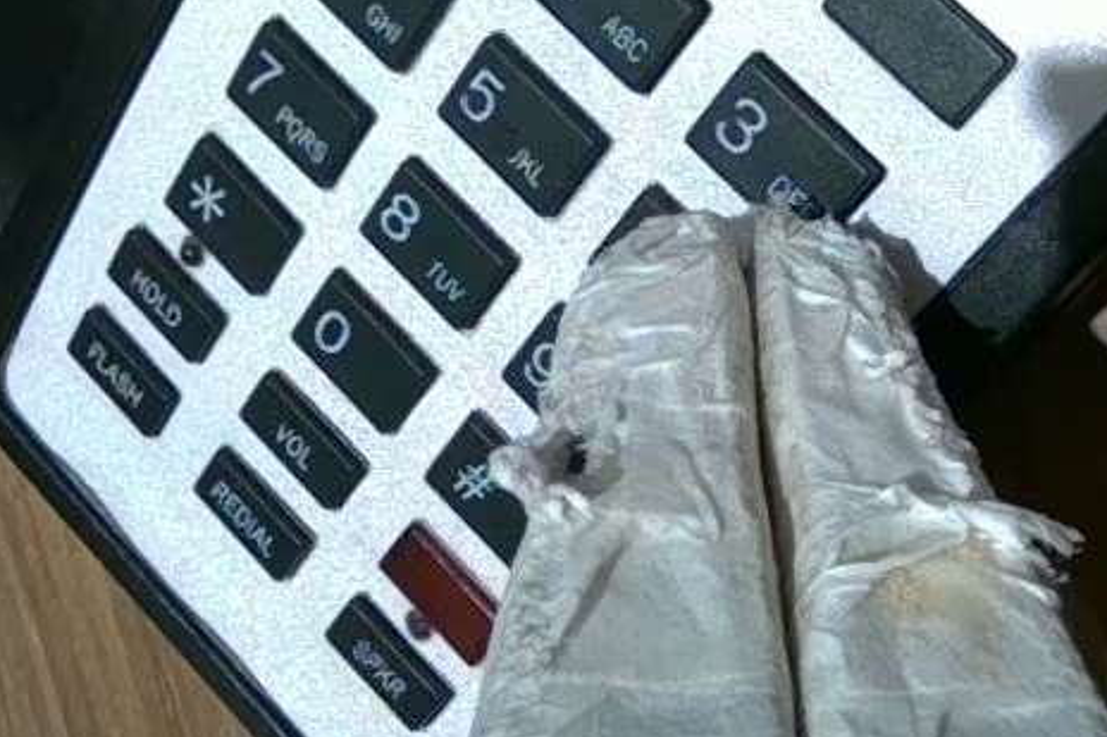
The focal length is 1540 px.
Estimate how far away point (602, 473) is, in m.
0.094
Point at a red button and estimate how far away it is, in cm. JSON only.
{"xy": [442, 585], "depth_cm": 15.9}
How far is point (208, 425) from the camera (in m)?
0.170
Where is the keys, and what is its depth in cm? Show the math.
Location: (461, 115)
Edges: (467, 70), (582, 184)
Span in pixels = √((582 - 467)² + (184 - 70)²) = 162 px
Actual span ≈ 1.5 cm
Distance = focal length · actual span / span in pixels = 1540 · 1.5 / 162 = 14.3 cm
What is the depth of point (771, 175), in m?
0.131
